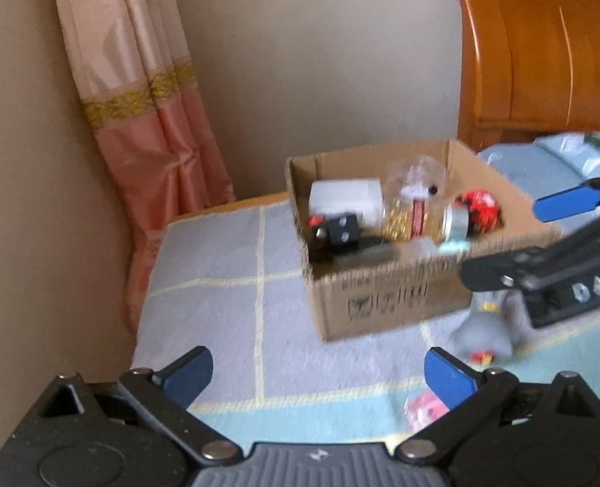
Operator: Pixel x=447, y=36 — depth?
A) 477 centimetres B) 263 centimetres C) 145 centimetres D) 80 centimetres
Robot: D
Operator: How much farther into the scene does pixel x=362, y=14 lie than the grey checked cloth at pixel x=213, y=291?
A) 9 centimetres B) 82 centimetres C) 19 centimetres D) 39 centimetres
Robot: D
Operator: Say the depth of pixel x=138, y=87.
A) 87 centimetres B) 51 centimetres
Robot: B
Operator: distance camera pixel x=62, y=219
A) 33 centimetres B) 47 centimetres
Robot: B
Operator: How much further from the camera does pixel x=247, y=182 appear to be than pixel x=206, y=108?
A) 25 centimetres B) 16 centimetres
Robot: B
